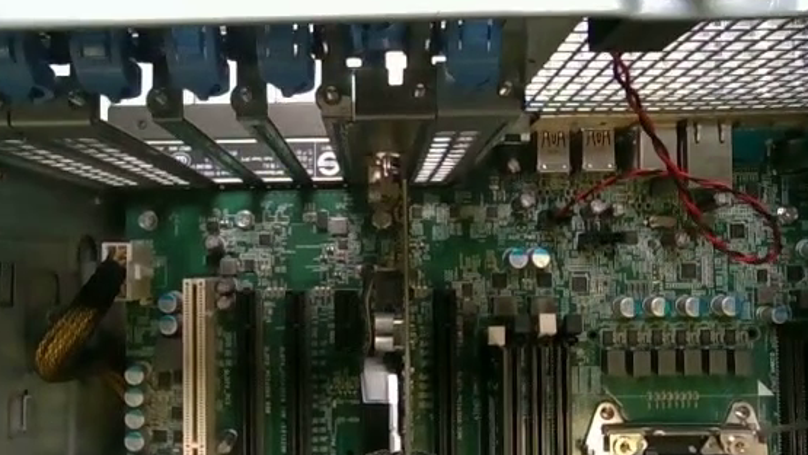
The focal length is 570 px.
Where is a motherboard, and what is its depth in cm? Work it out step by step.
Location: (587, 366)
Edges: (128, 355), (807, 365)
Span in the image = √((807 − 128)² + (365 − 355)²) = 679 px
Actual span ≈ 28.6 cm
Distance from the camera = focal length × actual span ÷ span in the image = 570 × 28.6 ÷ 679 = 24.0 cm
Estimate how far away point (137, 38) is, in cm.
13.0
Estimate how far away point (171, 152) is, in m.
0.18
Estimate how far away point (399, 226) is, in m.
0.24
